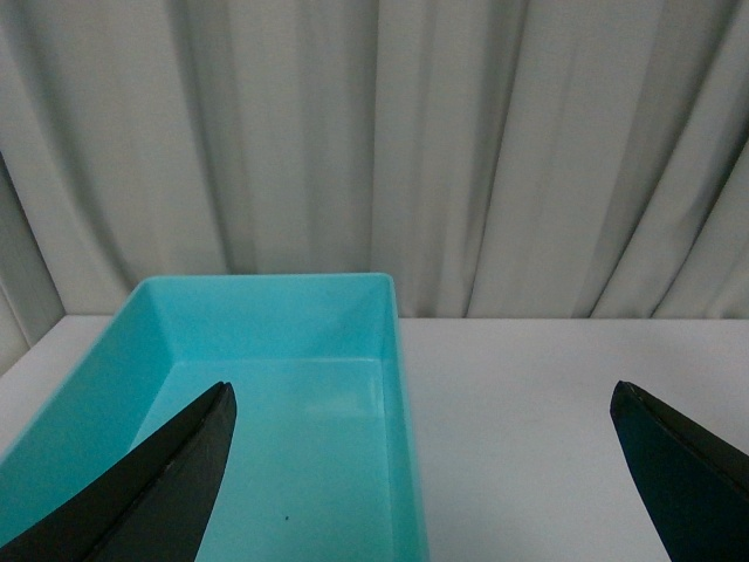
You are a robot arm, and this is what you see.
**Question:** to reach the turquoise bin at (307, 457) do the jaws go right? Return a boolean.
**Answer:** false

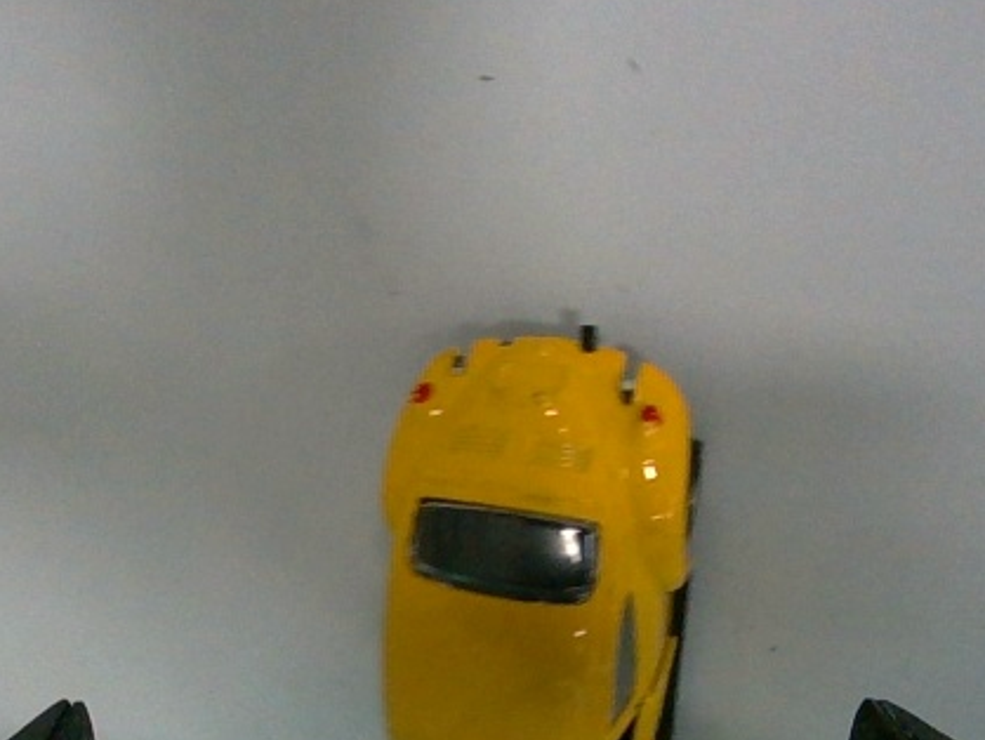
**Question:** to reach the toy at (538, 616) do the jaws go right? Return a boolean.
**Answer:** true

